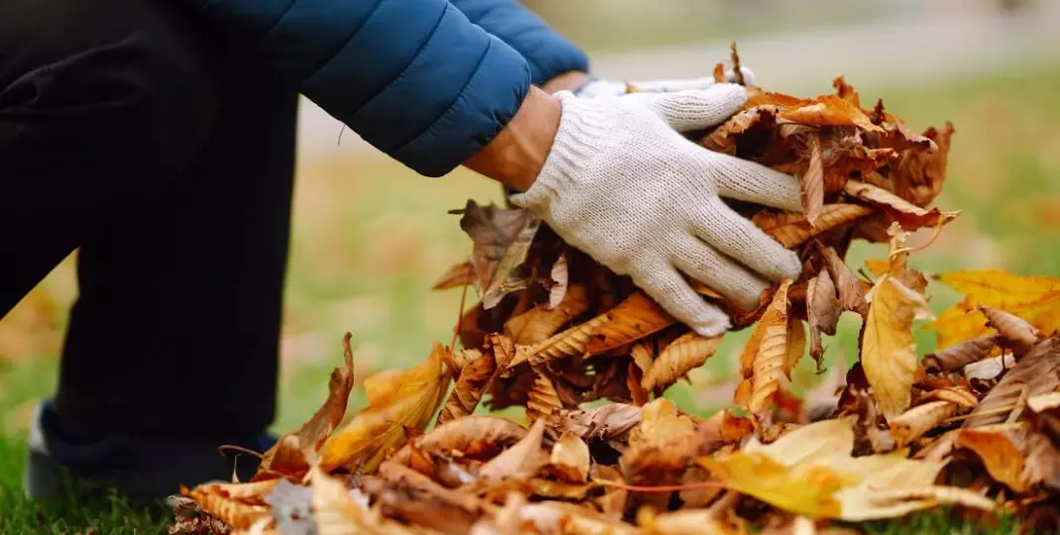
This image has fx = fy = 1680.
how long is the thing, the yellow leaf at (834, 477)

I'd guess 19 centimetres.

What size is the glove cuff at (566, 151) along its longest edge?

10 centimetres, roughly.

camera to the dark shoe at (126, 463) distance pls

Around 149 centimetres.

Measure the dark shoe at (126, 463) to the dry brown leaf at (891, 345), straight line.

I'd say 70 centimetres.

ok so the yellow leaf at (834, 477) and the glove cuff at (566, 151), which one is further away from the camera in this shot

The glove cuff, by depth.

